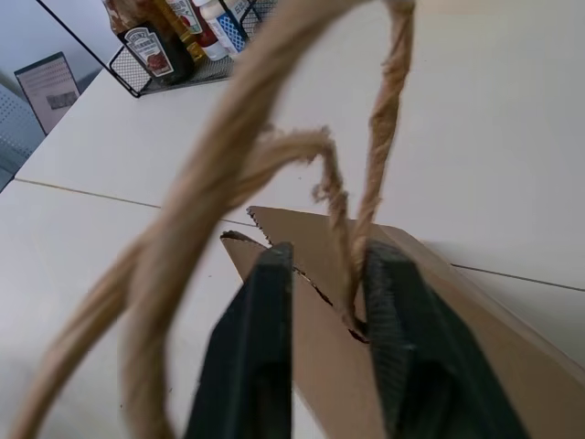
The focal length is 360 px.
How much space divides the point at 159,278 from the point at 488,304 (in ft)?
0.624

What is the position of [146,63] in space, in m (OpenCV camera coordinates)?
(-0.214, -0.232, 0.536)

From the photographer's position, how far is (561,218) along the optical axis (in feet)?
0.685

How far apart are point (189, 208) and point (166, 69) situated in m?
0.521

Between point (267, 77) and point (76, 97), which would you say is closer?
point (267, 77)

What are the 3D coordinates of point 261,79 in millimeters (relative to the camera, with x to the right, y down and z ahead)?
(-7, -35, 90)

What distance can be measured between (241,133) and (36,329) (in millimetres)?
451

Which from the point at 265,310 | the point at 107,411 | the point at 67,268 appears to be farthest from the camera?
the point at 67,268

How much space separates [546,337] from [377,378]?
0.161 m

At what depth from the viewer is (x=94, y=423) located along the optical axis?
0.947 feet

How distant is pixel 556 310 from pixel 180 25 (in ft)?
1.786

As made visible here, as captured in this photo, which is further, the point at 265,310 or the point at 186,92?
the point at 186,92

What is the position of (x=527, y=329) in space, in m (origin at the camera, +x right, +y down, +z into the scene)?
(0.126, 0.059, 0.189)

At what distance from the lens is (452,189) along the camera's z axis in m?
0.250

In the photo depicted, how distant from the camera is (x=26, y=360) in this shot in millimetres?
385

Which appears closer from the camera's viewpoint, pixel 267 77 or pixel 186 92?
pixel 267 77

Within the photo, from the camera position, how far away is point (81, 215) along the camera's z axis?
49.2 cm

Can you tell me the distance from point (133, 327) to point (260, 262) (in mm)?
34

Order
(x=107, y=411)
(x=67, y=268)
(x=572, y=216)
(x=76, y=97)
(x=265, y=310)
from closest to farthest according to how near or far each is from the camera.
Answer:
(x=265, y=310), (x=572, y=216), (x=107, y=411), (x=67, y=268), (x=76, y=97)

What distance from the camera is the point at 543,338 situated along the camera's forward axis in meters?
0.184

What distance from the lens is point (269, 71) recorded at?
9.1 centimetres

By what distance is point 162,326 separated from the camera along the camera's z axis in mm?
89

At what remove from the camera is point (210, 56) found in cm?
53.7
